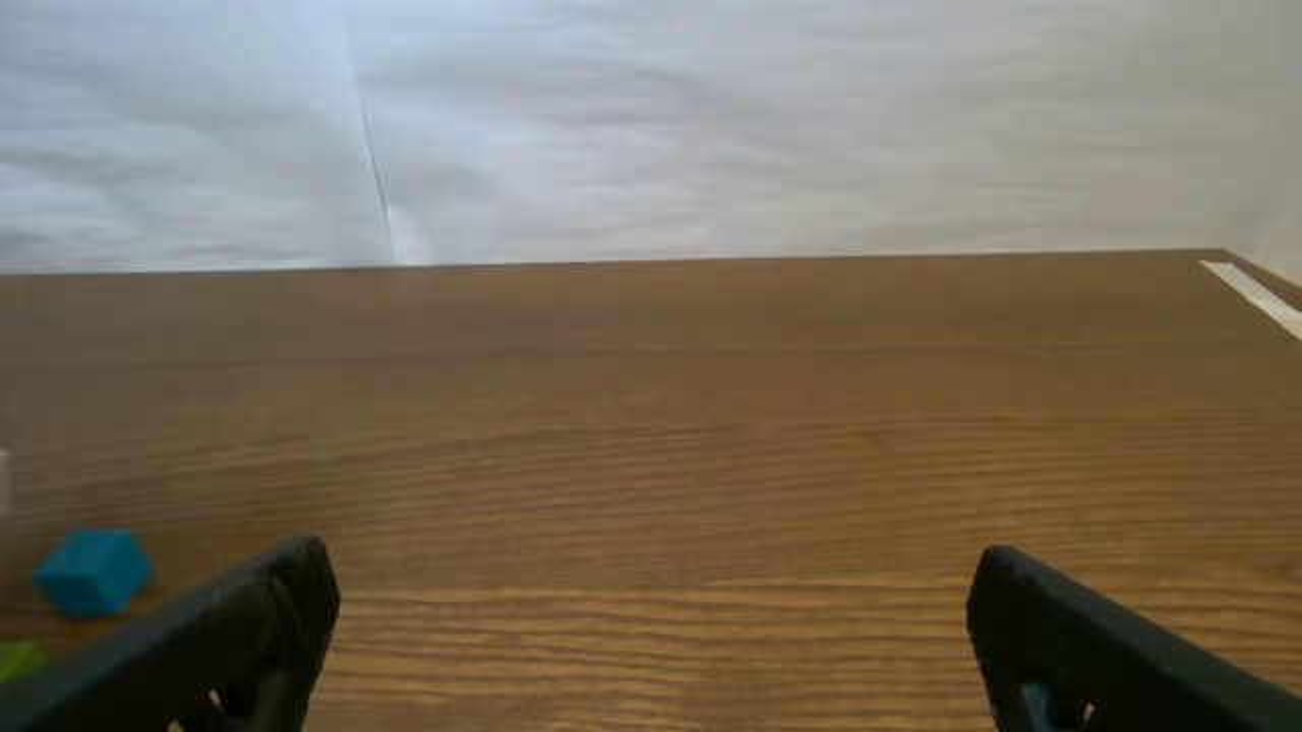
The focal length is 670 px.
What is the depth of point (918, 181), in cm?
60.5
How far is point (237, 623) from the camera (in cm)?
7.7
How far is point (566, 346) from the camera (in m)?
0.51
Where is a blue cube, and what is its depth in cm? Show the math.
Pixel: (92, 570)
Opposite edges: (63, 540), (127, 605)
Size in pixels = √((127 − 63)² + (605 − 540)²) = 91 px
Physical size ≈ 4.1 cm
Distance = focal length × physical size / size in pixels = 670 × 4.1 / 91 = 30.2 cm
